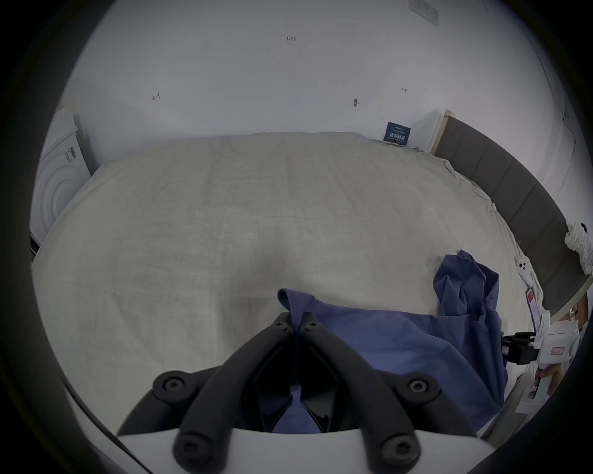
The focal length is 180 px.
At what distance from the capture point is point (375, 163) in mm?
531

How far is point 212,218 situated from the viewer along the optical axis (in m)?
0.299

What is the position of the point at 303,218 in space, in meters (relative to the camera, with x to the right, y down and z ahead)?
(0.012, -0.034, 0.318)

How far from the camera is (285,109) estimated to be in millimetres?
683

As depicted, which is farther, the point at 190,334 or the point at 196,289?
the point at 196,289

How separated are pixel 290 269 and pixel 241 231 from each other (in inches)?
4.21

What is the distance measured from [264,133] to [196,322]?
0.752 metres

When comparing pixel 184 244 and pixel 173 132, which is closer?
pixel 184 244

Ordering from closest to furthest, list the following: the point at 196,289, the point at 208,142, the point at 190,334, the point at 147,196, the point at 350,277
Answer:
the point at 190,334, the point at 196,289, the point at 350,277, the point at 147,196, the point at 208,142

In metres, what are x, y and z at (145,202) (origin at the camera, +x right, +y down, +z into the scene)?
(-0.370, -0.086, 0.319)

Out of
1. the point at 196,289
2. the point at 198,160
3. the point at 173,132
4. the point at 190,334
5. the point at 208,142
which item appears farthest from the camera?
the point at 173,132

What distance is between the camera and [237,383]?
4.5 centimetres

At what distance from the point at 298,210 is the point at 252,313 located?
20.4 cm

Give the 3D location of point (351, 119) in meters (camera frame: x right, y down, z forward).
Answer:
(0.280, -0.613, 0.747)

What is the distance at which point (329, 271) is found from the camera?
0.827 ft

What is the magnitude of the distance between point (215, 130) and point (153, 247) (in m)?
0.727

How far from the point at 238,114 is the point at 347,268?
2.714 feet

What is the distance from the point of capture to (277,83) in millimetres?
582

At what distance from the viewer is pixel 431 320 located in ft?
0.621

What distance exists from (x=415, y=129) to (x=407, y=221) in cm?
90.2

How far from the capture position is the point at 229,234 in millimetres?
280

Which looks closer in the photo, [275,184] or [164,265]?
[164,265]

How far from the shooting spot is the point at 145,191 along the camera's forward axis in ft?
1.148
